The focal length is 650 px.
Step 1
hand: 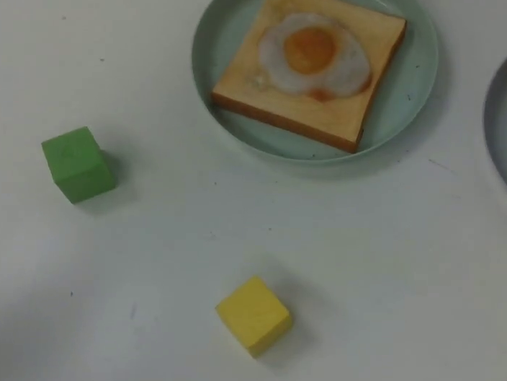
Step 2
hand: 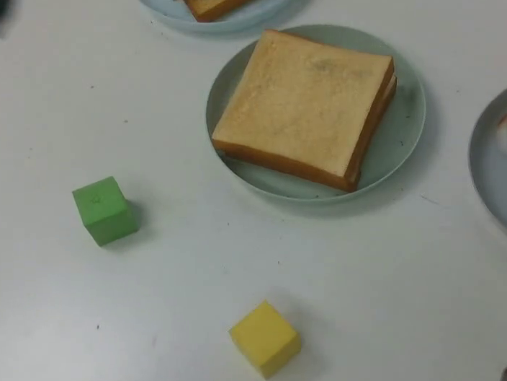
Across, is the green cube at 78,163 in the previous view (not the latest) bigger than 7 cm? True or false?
false
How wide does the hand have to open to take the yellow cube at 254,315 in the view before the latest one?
Roughly 3.9 cm.
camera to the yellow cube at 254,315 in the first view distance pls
It's roughly 42.9 cm from the lens.
